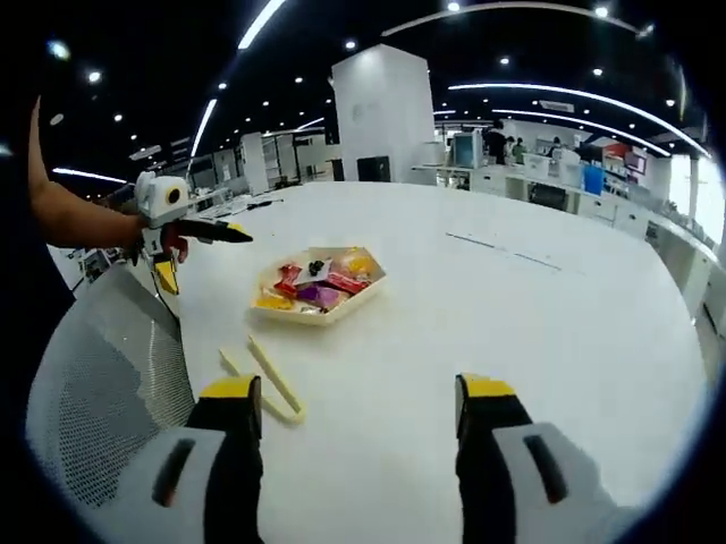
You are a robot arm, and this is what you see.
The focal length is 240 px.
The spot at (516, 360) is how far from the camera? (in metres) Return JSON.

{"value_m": 0.21}

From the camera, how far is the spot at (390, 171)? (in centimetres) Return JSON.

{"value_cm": 289}

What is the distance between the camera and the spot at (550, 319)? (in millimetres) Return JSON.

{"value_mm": 248}

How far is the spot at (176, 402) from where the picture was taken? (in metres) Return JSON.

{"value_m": 0.19}

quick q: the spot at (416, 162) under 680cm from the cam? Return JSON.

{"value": true}

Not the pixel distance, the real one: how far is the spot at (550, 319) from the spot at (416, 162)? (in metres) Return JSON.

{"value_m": 3.20}

